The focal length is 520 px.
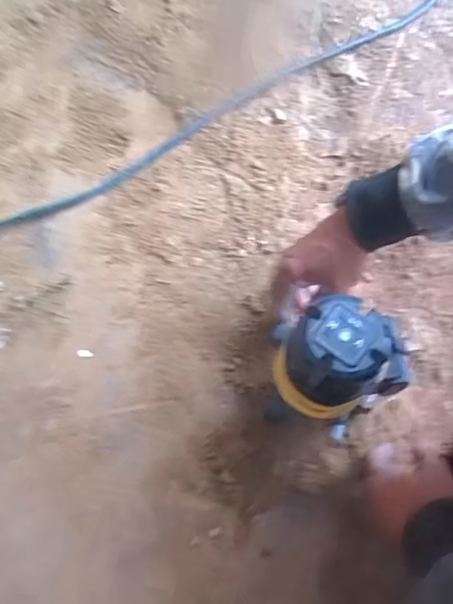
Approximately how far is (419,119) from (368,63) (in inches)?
4.92

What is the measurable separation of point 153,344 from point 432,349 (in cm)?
33.7

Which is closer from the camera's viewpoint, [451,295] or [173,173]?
[451,295]

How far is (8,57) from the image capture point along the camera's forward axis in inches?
31.80

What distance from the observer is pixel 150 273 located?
2.154ft

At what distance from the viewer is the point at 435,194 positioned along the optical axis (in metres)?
0.431

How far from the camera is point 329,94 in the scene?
0.772 metres

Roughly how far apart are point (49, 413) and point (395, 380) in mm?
381

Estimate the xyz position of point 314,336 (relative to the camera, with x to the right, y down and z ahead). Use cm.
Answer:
(7.4, 2.9, 42.8)

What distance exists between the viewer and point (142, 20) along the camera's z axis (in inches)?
32.42

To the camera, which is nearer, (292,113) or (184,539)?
(184,539)

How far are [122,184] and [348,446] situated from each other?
44.8 cm

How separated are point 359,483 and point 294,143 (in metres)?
0.463

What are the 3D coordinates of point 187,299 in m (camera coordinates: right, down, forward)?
(-0.048, -0.003, 0.646)

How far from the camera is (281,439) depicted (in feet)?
1.911

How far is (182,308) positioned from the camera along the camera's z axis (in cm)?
64.0

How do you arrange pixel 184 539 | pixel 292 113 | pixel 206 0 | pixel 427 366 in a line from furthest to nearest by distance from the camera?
pixel 206 0
pixel 292 113
pixel 427 366
pixel 184 539

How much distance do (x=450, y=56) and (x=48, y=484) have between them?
0.832 metres

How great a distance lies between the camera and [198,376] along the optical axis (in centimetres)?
60.9

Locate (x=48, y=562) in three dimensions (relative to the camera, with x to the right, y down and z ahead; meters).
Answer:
(-0.179, 0.263, 0.533)

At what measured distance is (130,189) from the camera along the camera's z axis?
2.327 feet

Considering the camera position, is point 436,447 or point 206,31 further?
point 206,31

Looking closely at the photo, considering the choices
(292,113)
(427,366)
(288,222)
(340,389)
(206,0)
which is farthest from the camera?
(206,0)
